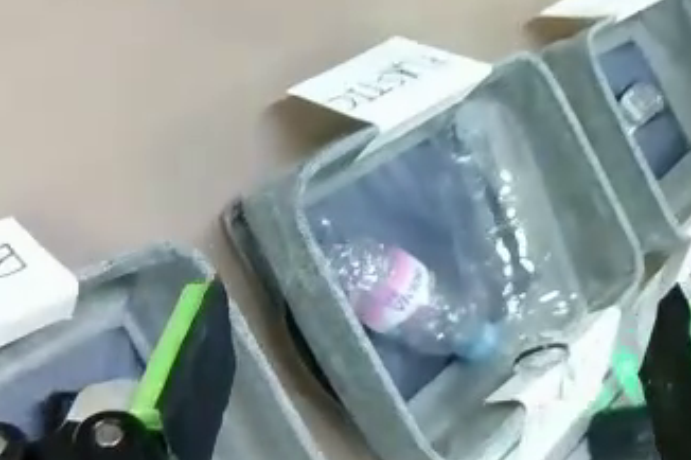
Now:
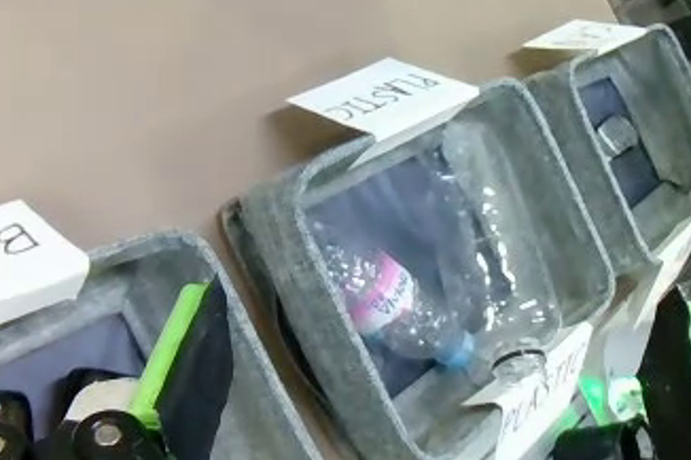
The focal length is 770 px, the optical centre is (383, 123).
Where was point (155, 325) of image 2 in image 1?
[156, 332]
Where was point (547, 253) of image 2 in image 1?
[569, 236]
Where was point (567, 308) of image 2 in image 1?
[592, 292]
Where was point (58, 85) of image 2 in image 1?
[45, 92]
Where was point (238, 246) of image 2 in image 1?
[243, 248]
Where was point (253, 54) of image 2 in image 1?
[251, 42]
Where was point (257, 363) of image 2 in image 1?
[261, 375]
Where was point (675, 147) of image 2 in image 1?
out of view
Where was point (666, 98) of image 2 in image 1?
out of view
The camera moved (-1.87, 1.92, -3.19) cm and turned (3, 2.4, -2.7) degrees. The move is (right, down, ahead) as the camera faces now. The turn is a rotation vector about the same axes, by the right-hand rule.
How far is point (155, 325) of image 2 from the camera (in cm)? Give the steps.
Match in image 1: (156, 332)
Lens distortion: too large to triangulate
Estimated depth: about 47.4 cm
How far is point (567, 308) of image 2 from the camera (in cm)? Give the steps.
Match in image 1: (592, 292)
Lens distortion: too large to triangulate
Estimated depth: about 68.2 cm
